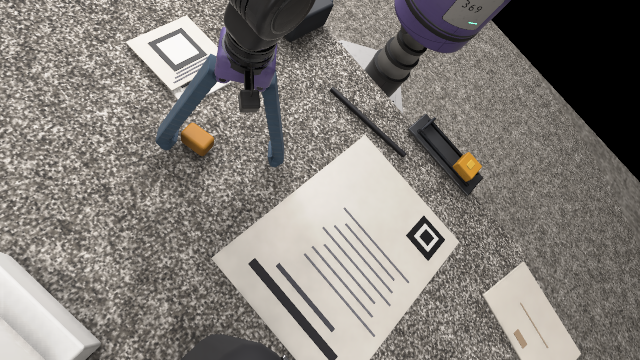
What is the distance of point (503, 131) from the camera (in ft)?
7.30

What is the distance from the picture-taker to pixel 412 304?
80.3 cm

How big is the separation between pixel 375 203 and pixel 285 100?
0.33 metres

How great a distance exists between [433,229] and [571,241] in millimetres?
1700

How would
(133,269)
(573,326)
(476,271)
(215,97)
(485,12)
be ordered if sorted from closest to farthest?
(133,269)
(215,97)
(476,271)
(485,12)
(573,326)

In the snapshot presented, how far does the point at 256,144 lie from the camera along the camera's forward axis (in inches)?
31.83

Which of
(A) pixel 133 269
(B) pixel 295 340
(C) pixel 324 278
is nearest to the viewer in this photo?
(A) pixel 133 269

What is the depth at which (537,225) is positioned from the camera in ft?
6.69

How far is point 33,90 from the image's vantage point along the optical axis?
0.69 m

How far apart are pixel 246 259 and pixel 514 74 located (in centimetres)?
246.7

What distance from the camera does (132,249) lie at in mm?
649

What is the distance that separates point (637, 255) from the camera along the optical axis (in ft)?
7.38

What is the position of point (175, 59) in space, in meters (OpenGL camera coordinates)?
(-0.320, 0.267, -0.798)

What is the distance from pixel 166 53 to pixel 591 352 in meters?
2.34

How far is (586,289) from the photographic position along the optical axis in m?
2.00

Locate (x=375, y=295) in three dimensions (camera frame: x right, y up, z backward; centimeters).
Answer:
(12.0, -24.9, -77.7)

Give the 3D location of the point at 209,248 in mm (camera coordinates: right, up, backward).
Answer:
(-213, -132, -696)

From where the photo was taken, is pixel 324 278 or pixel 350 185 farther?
pixel 350 185

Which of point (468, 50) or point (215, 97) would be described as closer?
point (215, 97)

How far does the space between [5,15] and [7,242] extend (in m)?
0.46

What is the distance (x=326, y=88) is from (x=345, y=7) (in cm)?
143.0

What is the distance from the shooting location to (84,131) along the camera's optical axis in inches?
27.24

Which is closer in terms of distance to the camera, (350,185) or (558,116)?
(350,185)
